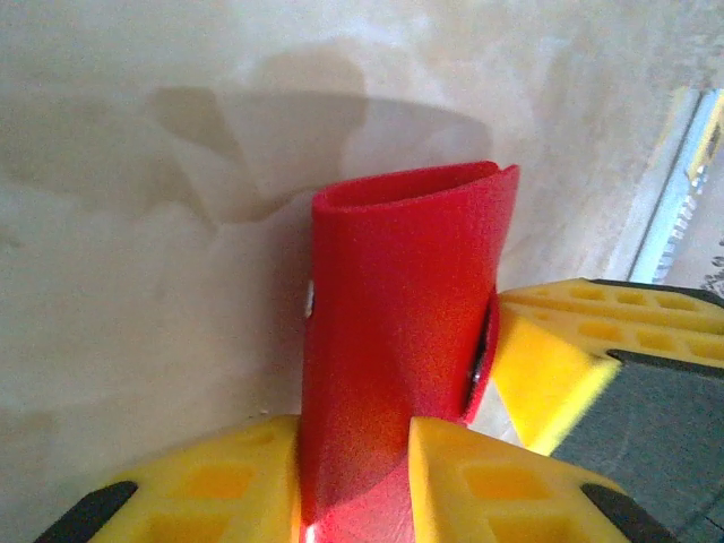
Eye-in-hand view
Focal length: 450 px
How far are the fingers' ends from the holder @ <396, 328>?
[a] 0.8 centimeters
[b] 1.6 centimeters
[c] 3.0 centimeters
[c]
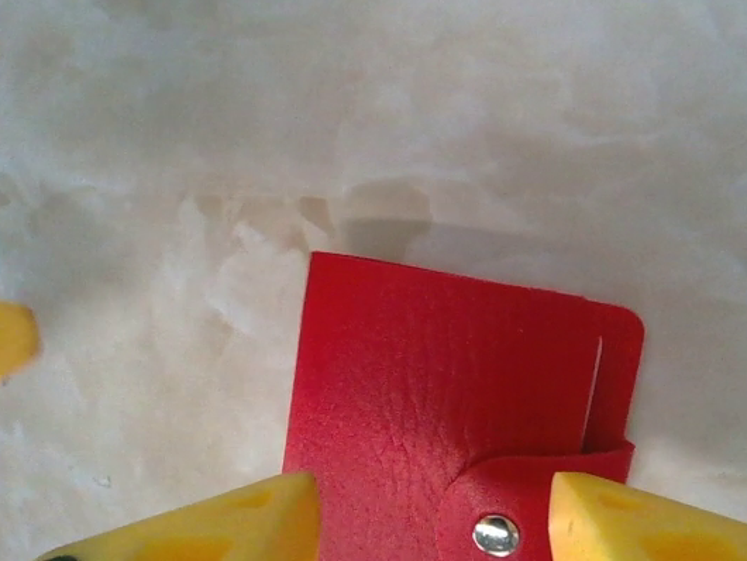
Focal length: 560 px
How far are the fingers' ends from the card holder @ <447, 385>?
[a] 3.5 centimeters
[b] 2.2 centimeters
[a]
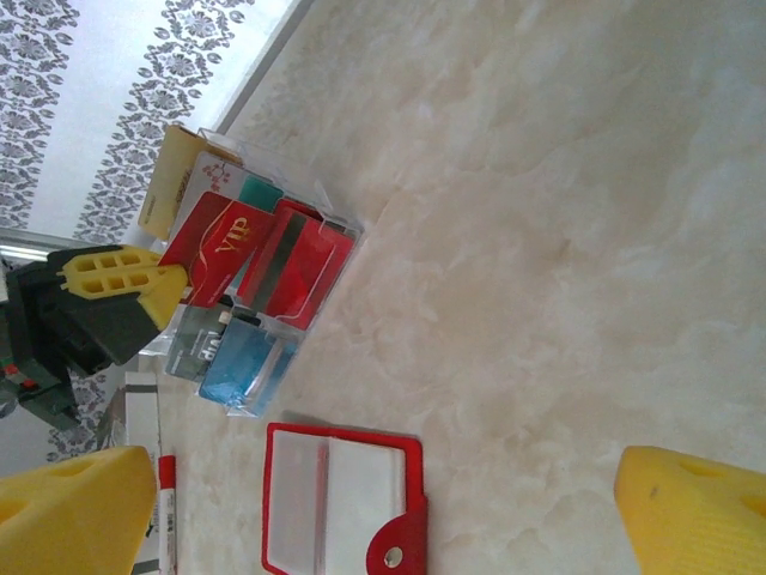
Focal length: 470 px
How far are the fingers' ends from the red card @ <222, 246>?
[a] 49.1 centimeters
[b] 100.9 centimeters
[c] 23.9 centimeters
[c]
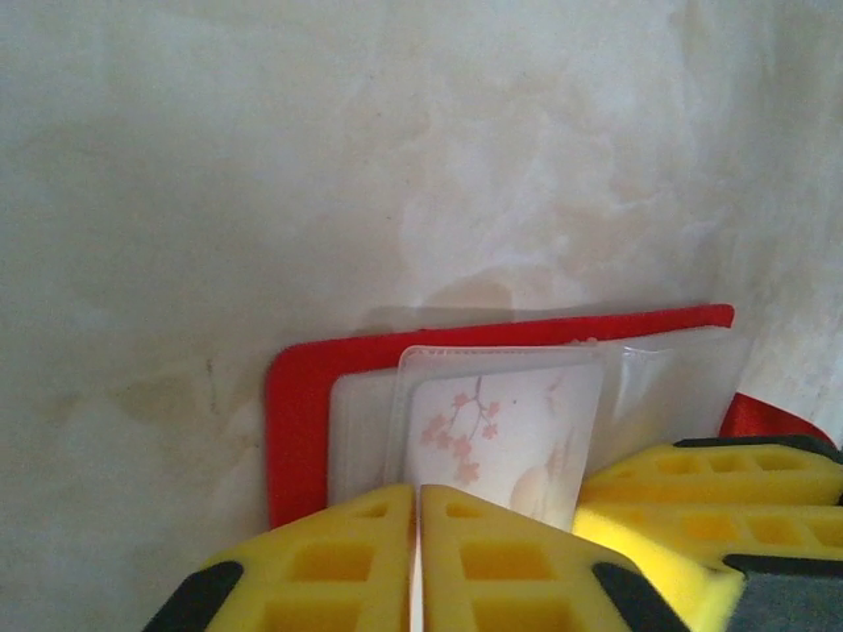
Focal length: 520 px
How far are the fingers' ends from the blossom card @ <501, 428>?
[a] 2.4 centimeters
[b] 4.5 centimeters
[a]
